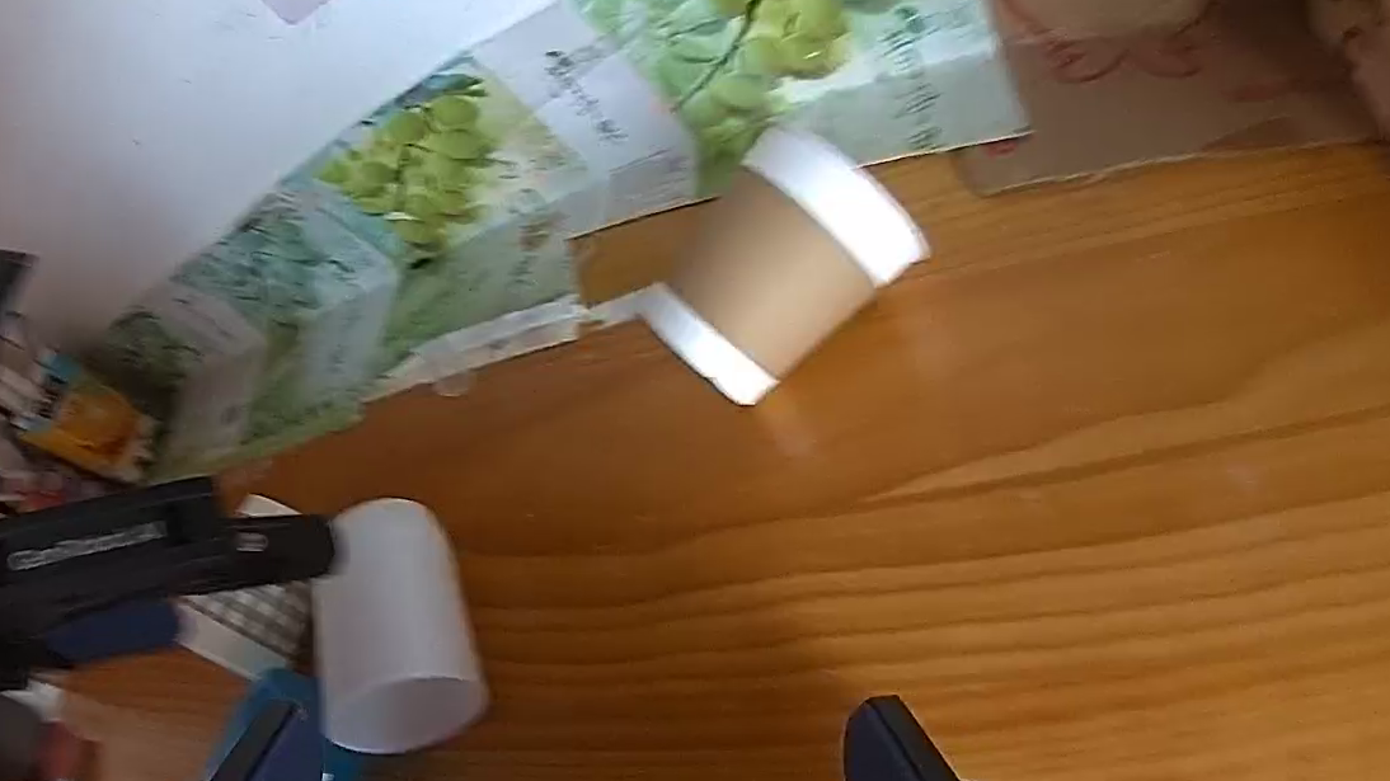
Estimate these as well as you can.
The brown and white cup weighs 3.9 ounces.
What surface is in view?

A wooden surface

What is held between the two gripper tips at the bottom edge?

Nothing

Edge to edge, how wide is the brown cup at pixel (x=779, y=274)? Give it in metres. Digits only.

0.058

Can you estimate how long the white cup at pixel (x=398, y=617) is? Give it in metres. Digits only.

0.101

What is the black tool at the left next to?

It is next to a white, translucent cylinder.

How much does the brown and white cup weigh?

3.9 ounces

